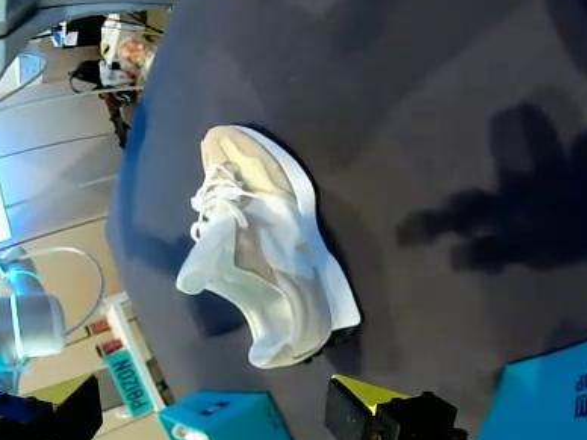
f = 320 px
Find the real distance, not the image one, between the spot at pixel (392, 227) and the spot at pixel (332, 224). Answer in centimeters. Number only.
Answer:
7.3
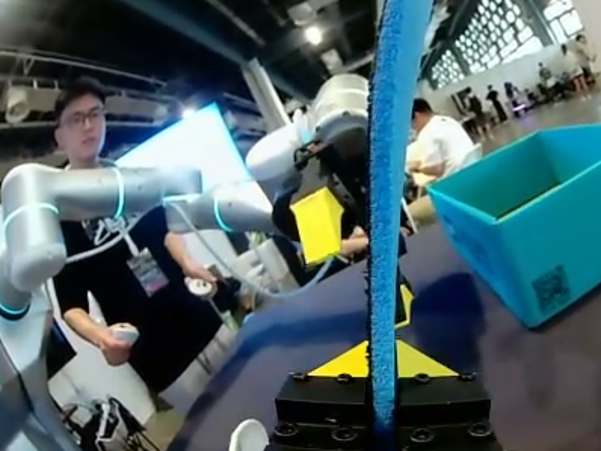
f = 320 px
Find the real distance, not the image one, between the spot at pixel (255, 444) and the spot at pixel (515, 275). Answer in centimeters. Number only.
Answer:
28.0
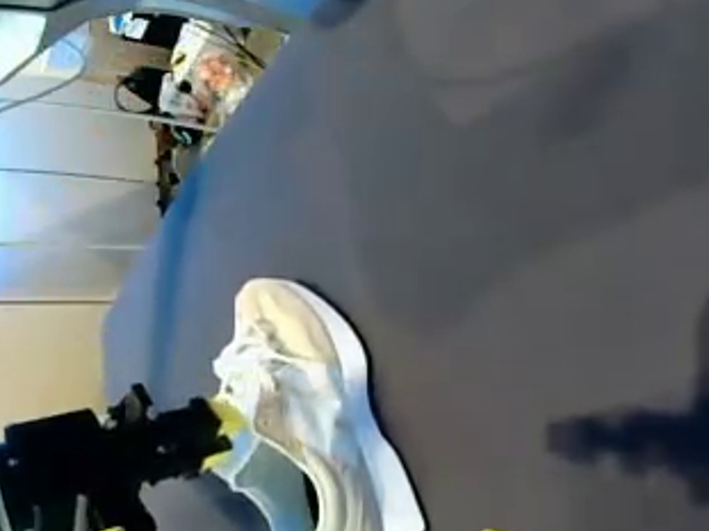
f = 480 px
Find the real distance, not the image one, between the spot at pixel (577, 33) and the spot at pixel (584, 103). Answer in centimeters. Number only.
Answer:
5.7
